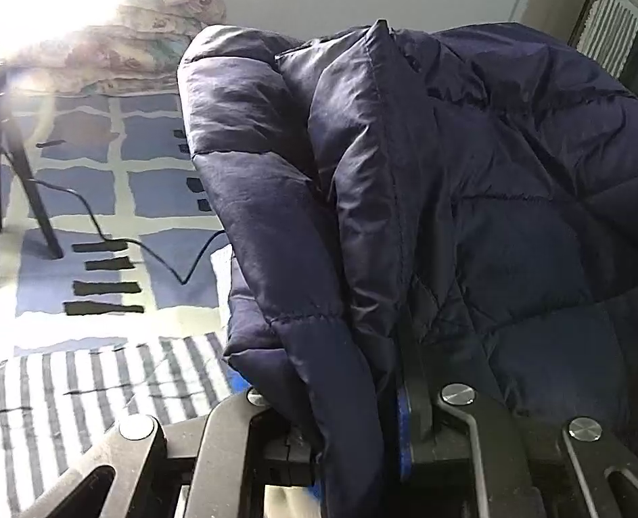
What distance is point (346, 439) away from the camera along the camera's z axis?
0.077 metres

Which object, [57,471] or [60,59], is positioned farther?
[60,59]

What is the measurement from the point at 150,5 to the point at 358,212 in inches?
29.20

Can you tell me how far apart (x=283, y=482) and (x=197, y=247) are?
41.6cm

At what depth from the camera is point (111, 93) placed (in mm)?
713

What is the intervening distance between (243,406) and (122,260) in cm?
38.3

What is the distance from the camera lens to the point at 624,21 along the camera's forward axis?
1.271 meters

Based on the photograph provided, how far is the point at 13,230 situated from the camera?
37.8cm

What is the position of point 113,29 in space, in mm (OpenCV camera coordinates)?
(-399, -411, 627)

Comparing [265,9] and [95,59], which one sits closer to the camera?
[95,59]

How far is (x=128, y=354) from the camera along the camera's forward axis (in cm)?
31.6

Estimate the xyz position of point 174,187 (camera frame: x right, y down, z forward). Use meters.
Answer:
(-0.200, -0.094, 0.547)

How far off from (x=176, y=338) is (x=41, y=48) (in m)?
0.636

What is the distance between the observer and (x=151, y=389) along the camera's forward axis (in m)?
0.300

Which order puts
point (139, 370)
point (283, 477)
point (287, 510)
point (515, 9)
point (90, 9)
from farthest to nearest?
1. point (515, 9)
2. point (90, 9)
3. point (139, 370)
4. point (287, 510)
5. point (283, 477)

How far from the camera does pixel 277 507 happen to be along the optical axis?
214 mm

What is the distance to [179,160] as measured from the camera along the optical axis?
60.6 centimetres

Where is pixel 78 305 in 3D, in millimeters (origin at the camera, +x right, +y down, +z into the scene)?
(-227, 50, 347)

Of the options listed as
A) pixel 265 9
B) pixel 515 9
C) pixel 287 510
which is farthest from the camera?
pixel 515 9

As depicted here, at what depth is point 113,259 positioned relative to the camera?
0.409 meters

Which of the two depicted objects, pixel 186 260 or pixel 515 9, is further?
pixel 515 9

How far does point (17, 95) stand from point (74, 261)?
0.490 metres

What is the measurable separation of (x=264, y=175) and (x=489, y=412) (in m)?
0.073
